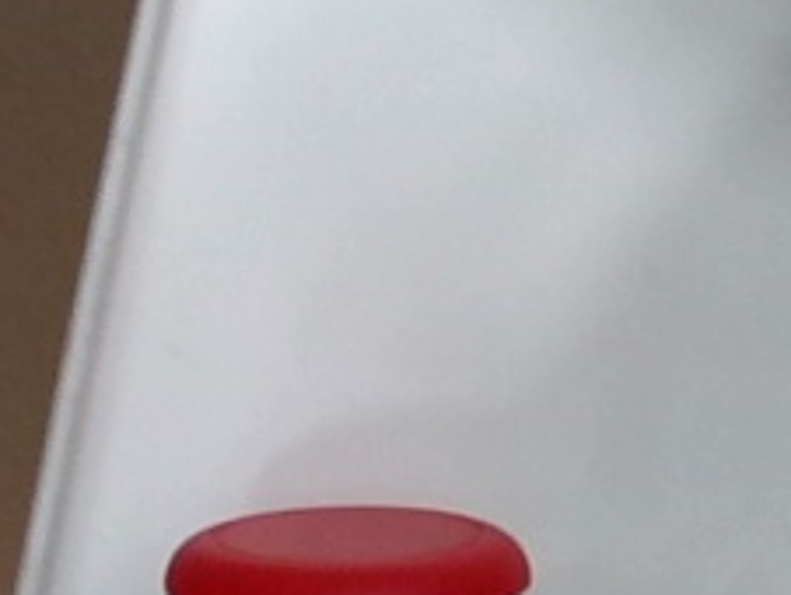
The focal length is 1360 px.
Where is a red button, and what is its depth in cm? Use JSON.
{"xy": [334, 589], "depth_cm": 12.2}
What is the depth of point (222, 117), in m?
0.151
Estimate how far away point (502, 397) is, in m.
0.158
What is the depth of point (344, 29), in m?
0.152
